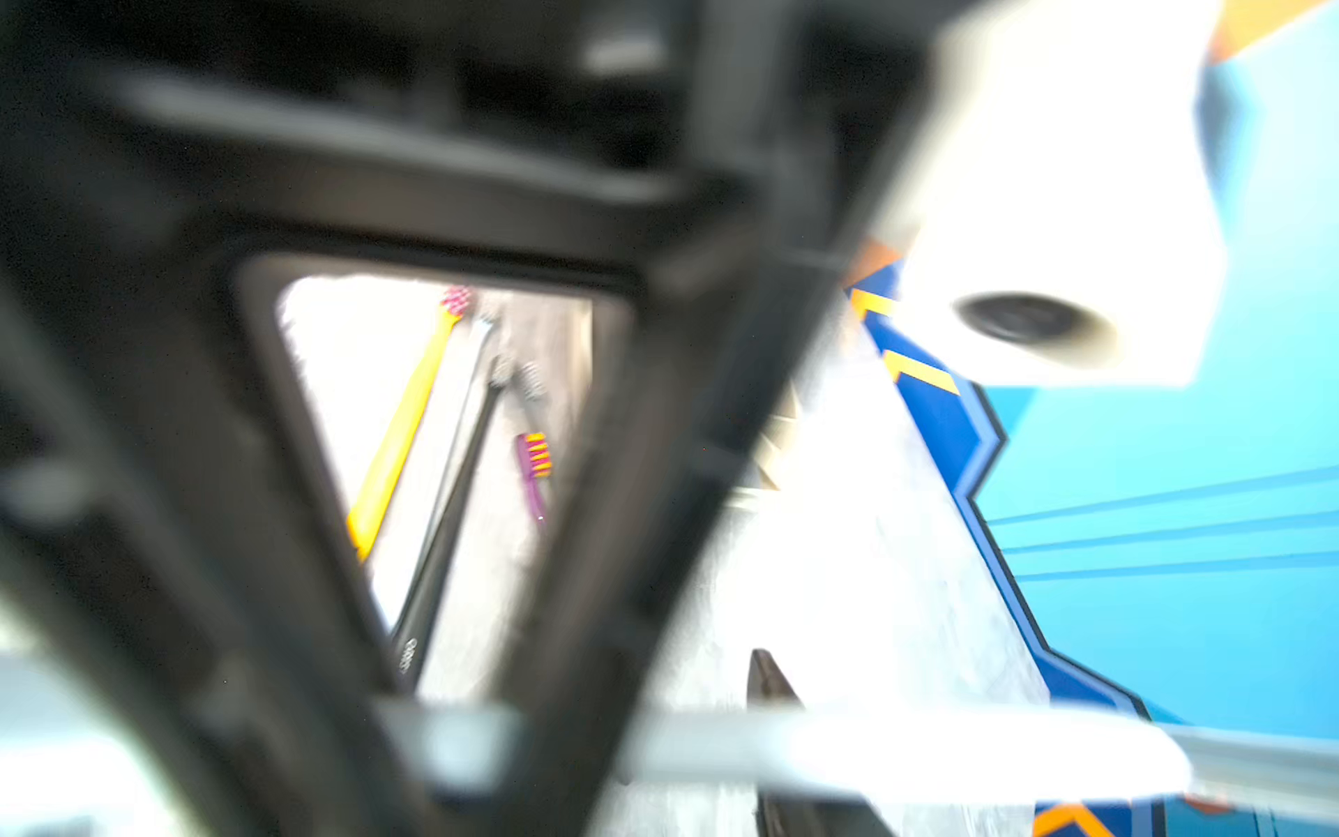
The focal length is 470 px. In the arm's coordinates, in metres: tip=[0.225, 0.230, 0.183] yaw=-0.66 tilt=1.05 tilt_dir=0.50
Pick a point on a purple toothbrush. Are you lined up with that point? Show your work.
Purple toothbrush: at (535, 470)
Where the gripper would land, going straight down: (451, 662)
Offset right in the picture ≈ 0.026 m
Offset up in the picture ≈ 0.090 m
Picture right, in the arm's axes = (cos(yaw), sin(yaw)) = (cos(-0.66), sin(-0.66)) = (0.790, -0.613)
Picture up, in the arm's axes = (-sin(yaw), cos(yaw)) = (0.613, 0.790)
Move = offset right · picture right + offset up · picture up = 0.026 · (0.790, -0.613) + 0.090 · (0.613, 0.790) = (0.076, 0.055) m
New position = tip + move = (0.225, 0.230) + (0.076, 0.055) = (0.301, 0.285) m
Length of the move = √(0.076² + 0.055²) = 0.094 m
Lined up (within 0.02 m)? 0.094 ≥ 0.02, so no
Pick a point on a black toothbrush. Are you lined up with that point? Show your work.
Black toothbrush: at (448, 522)
Where the gripper would land, going straight down: (451, 662)
Offset right in the picture ≈ -0.013 m
Offset up in the picture ≈ 0.058 m
Picture right, in the arm's axes = (cos(yaw), sin(yaw)) = (cos(-0.66), sin(-0.66)) = (0.790, -0.613)
Picture up, in the arm's axes = (-sin(yaw), cos(yaw)) = (0.613, 0.790)
Move = offset right · picture right + offset up · picture up = -0.013 · (0.790, -0.613) + 0.058 · (0.613, 0.790) = (0.025, 0.054) m
New position = tip + move = (0.225, 0.230) + (0.025, 0.054) = (0.250, 0.284) m
Length of the move = √(0.025² + 0.054²) = 0.060 m
Lined up (within 0.02 m)? 0.060 ≥ 0.02, so no
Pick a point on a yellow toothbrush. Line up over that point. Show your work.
Yellow toothbrush: at (405, 435)
Where the gripper would land, going straight down: (451, 662)
Offset right in the picture ≈ -0.041 m
Offset up in the picture ≈ 0.096 m
Picture right, in the arm's axes = (cos(yaw), sin(yaw)) = (cos(-0.66), sin(-0.66)) = (0.790, -0.613)
Picture up, in the arm's axes = (-sin(yaw), cos(yaw)) = (0.613, 0.790)
Move = offset right · picture right + offset up · picture up = -0.041 · (0.790, -0.613) + 0.096 · (0.613, 0.790) = (0.026, 0.101) m
New position = tip + move = (0.225, 0.230) + (0.026, 0.101) = (0.251, 0.331) m
Length of the move = √(0.026² + 0.101²) = 0.104 m
Lined up before moving (within 0.02 m)? 0.104 ≥ 0.02, so no
